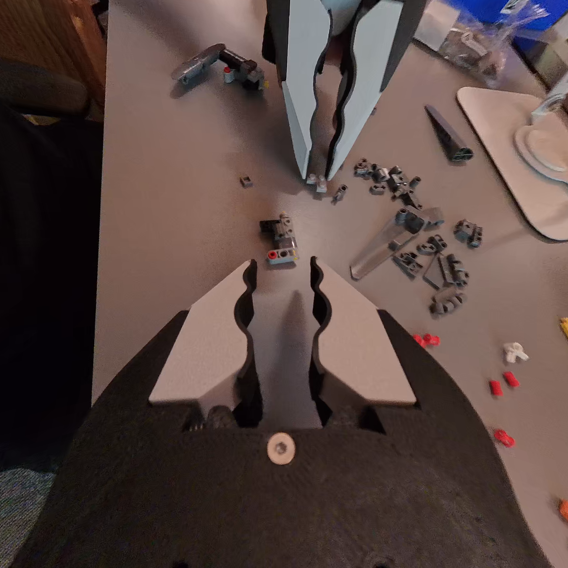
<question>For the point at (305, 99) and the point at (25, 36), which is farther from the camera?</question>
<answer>point at (25, 36)</answer>
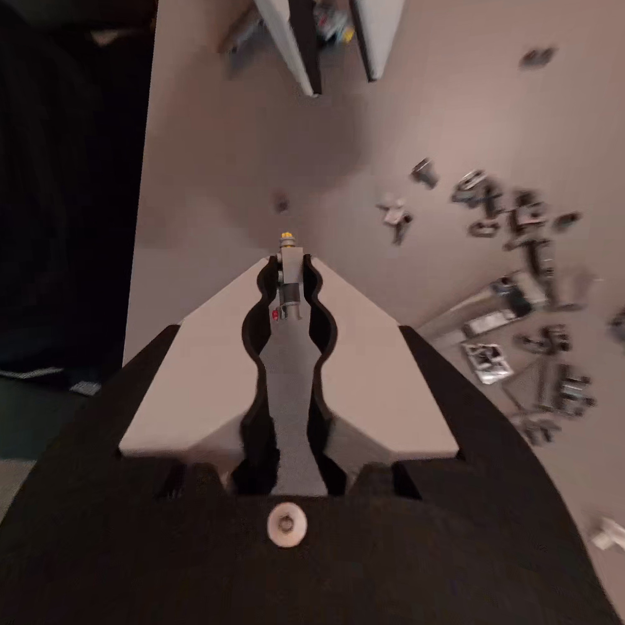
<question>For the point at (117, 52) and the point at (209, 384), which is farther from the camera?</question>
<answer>point at (117, 52)</answer>
